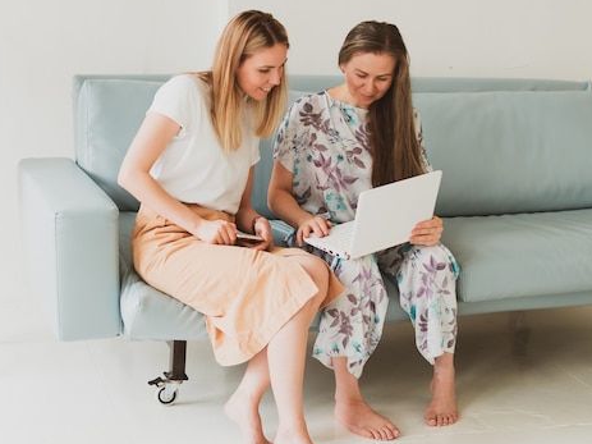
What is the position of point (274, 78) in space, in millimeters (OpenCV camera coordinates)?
(-52, -341, 2450)

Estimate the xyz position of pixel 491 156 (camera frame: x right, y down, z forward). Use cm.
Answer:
(61, -20, 322)

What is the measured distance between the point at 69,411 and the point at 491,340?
1362 mm

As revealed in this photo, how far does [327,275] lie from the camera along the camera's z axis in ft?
8.01

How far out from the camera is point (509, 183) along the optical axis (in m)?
3.21

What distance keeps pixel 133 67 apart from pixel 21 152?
1.54 ft

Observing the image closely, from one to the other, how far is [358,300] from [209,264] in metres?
0.39

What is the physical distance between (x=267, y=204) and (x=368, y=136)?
0.38m

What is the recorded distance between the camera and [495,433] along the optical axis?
2552mm

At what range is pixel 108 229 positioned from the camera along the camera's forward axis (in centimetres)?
239

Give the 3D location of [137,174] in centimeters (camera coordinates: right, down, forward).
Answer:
(-37, -11, 242)

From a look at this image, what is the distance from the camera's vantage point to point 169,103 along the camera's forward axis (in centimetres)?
244

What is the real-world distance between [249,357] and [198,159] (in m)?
0.51

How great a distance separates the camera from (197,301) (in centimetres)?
237

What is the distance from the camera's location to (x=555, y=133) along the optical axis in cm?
330

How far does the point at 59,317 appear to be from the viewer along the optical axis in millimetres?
2408

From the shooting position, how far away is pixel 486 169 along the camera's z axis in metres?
3.20

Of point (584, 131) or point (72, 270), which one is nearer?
point (72, 270)

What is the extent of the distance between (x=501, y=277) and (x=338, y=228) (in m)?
0.44

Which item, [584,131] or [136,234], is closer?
[136,234]
